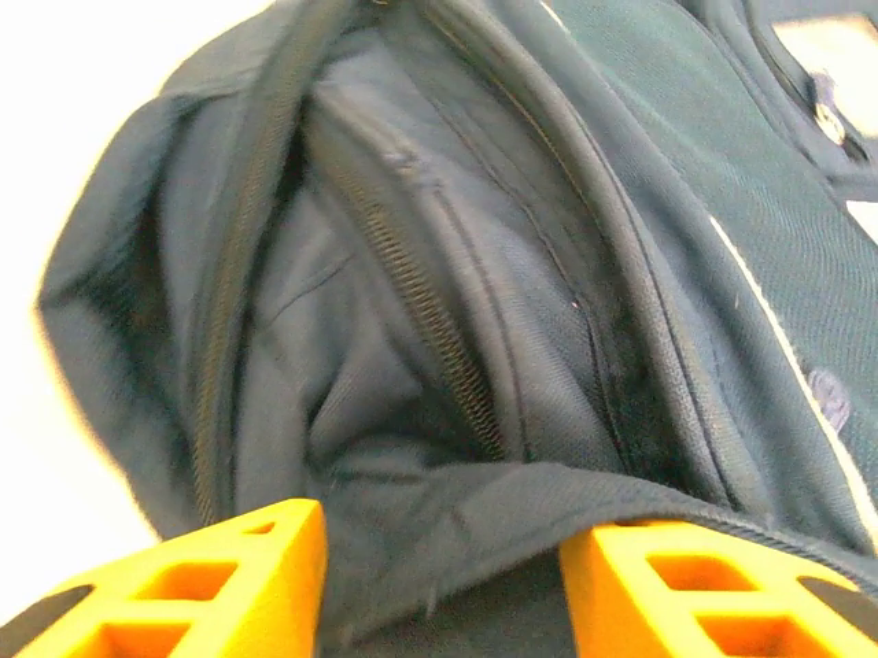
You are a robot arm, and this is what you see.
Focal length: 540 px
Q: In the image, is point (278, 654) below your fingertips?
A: Yes.
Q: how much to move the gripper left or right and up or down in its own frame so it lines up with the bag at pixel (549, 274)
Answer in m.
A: Move 0.021 meters to the right and 0.036 meters up.
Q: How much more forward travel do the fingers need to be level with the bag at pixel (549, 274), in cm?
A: Approx. 2.5 centimeters.
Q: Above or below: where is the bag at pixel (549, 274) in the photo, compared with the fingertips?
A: The bag at pixel (549, 274) appears above the fingertips in the photo.
